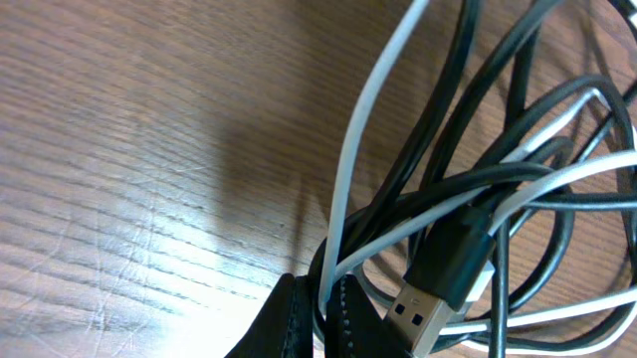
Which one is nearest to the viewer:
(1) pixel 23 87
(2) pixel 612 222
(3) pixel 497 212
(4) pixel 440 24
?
(3) pixel 497 212

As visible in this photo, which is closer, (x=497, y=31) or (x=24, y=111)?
(x=24, y=111)

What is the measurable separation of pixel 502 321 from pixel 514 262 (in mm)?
69

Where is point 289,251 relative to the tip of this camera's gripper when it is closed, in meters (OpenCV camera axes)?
(-0.013, -0.003, 0.044)

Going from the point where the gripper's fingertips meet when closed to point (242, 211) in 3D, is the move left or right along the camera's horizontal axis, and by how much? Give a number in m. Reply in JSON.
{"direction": "left", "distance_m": 0.031}

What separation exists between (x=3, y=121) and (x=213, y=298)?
100 mm

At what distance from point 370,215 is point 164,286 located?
9.0 centimetres

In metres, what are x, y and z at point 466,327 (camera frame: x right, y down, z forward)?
(0.056, 0.057, 0.123)

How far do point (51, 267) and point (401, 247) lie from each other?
0.462 feet

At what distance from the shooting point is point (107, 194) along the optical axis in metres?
0.12

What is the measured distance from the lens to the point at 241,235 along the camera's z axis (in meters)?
0.13

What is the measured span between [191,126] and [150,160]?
0.02 meters

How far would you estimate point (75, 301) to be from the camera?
12.4cm

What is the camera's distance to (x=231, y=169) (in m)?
0.13

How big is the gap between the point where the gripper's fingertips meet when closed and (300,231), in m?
0.05

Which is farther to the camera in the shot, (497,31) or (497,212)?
(497,31)

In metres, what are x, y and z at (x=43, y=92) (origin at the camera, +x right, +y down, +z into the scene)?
(-0.100, -0.031, 0.115)

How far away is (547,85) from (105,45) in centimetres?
19.3

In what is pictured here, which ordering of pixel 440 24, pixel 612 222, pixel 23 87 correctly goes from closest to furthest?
1. pixel 23 87
2. pixel 440 24
3. pixel 612 222

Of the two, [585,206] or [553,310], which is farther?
[553,310]

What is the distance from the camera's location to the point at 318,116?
13.5cm

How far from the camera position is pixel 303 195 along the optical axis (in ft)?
0.45

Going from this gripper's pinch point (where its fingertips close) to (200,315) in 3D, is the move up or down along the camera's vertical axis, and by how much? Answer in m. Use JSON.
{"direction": "down", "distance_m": 0.023}

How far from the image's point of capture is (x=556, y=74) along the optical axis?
0.16m

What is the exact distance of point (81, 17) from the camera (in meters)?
0.11

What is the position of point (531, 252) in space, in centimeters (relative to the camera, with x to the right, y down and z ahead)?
(10.8, 3.7, 16.4)

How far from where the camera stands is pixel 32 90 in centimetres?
11.4
